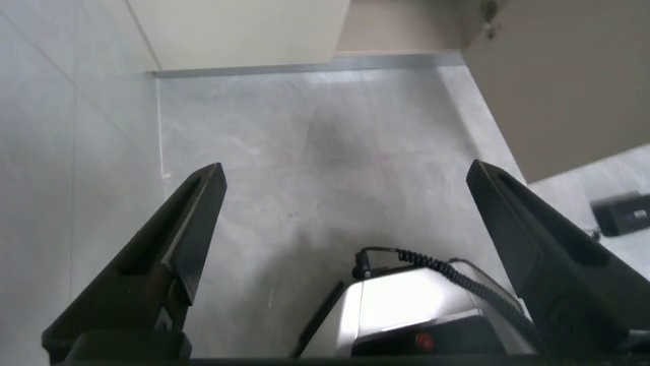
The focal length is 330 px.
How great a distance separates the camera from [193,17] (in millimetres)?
590

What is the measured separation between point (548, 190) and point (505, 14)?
47.5 cm

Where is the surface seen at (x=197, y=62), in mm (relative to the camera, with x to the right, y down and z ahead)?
(-272, -268, 714)

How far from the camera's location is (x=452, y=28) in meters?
0.868

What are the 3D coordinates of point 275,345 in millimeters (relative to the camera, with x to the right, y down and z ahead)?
(-107, 360, 745)

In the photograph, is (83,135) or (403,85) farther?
(403,85)

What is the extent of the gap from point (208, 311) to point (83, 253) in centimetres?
38.1

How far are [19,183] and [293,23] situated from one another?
526 millimetres

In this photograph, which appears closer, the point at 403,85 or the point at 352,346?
the point at 352,346

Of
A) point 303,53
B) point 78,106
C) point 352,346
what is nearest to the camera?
point 78,106

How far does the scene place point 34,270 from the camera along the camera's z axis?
318 mm

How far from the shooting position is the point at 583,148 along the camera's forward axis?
655mm

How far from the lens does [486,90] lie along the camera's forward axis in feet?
2.713

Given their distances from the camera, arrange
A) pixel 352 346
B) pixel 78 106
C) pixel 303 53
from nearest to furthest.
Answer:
pixel 78 106 < pixel 352 346 < pixel 303 53

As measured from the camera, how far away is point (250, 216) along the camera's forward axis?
0.793 metres

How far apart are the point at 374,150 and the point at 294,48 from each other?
1.091 feet

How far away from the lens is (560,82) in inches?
25.90

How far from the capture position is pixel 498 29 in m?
0.748

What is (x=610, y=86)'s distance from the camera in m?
0.579

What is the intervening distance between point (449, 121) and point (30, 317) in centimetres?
95.8

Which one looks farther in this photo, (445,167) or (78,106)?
(445,167)

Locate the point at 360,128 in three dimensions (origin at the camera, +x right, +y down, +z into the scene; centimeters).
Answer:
(10.0, -15.7, 89.7)

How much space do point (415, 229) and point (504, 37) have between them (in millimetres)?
493
